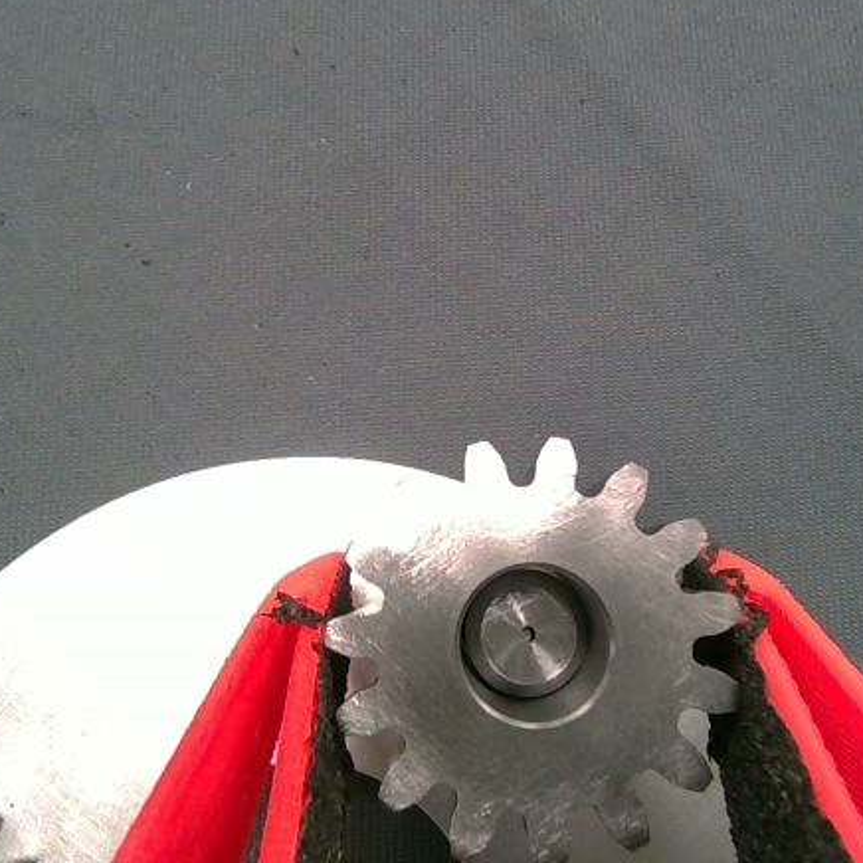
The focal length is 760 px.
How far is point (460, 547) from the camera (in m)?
0.075
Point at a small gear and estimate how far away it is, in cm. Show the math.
Pixel: (527, 636)
Edge pixels: (381, 797), (699, 523)
Span in pixels = √((699 - 381)² + (797 - 523)²) = 420 px
Physical span ≈ 4.0 cm
Depth = focal length × physical span / span in pixels = 760 × 4.0 / 420 = 7.2 cm
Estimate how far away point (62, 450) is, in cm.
12.0
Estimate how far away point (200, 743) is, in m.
0.064
